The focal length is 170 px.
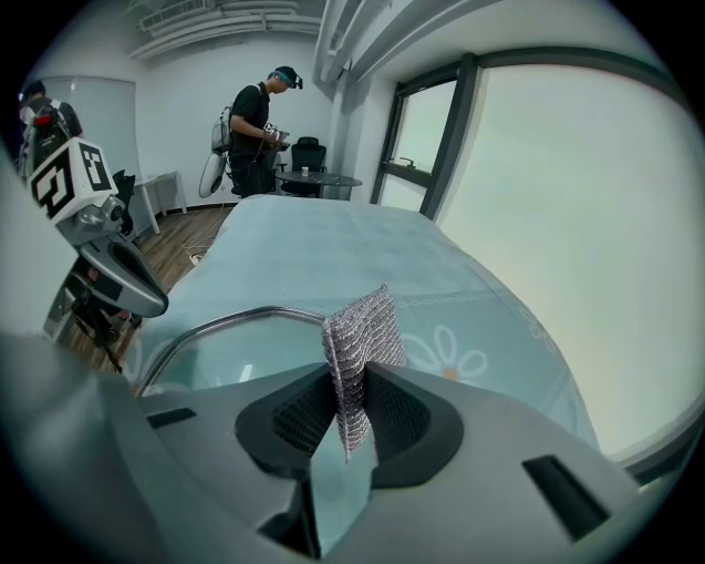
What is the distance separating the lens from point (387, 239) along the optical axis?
447 millimetres

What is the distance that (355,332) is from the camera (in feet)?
0.337

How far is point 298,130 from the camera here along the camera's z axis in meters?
1.893

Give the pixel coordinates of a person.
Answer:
[257,121]

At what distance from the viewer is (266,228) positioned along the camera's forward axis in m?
0.382

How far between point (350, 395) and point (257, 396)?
60 millimetres

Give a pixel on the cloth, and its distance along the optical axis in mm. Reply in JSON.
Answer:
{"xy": [362, 330], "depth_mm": 109}

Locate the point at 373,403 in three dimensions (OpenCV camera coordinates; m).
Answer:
(0.013, 0.077, 0.092)

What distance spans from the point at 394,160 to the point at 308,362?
6.398 ft

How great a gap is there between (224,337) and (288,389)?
0.534 feet

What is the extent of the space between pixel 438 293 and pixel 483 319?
104 millimetres

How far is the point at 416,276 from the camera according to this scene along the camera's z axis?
1.113ft

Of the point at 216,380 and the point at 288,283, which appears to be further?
the point at 288,283

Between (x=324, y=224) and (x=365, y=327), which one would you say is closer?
(x=365, y=327)

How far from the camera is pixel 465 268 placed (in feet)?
1.366

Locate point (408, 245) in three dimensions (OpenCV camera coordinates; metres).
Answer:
(0.157, -0.101, 0.445)

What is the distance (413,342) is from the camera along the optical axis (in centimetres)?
21.7

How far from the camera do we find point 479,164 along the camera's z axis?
0.674 metres

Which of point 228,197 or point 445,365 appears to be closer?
point 445,365
